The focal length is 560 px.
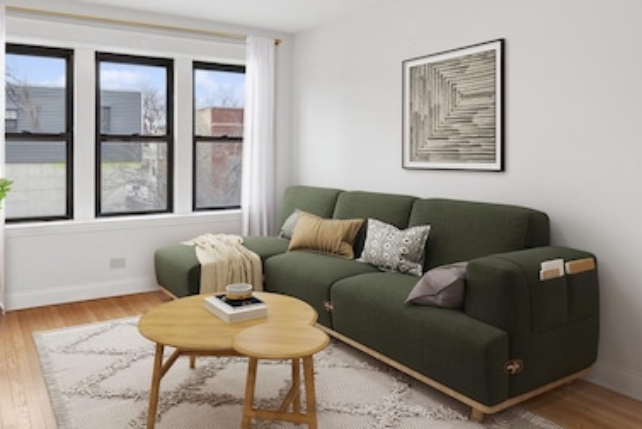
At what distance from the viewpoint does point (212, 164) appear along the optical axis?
5.56m

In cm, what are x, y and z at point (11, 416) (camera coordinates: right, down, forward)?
(-149, 97, 271)

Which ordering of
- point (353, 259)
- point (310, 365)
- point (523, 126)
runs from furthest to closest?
point (353, 259)
point (523, 126)
point (310, 365)

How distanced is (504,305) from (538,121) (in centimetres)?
132

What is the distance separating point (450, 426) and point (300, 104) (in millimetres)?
3859

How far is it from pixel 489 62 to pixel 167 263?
2845 millimetres

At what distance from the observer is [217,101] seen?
18.2 feet

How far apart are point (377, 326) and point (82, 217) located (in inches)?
118

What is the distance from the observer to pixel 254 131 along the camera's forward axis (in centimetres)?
550

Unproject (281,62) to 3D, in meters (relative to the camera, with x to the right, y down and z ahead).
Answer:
(-0.40, -1.57, 5.77)

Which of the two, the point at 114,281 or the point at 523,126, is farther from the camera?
the point at 114,281

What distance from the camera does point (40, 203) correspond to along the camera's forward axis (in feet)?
15.7

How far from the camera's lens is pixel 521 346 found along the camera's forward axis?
2620 mm

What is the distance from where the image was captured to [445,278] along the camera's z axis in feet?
9.33

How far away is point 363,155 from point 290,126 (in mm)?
1287

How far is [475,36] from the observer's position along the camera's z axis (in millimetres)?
3725

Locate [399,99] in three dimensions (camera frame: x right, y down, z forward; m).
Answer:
(0.62, -0.91, 4.43)

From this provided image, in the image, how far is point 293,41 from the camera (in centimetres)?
580

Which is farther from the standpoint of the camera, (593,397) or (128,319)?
(128,319)

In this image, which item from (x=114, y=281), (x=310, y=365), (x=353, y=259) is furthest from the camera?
(x=114, y=281)

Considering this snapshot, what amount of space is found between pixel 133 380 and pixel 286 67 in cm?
371

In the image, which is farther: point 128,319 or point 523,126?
point 128,319

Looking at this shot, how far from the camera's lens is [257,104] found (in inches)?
217
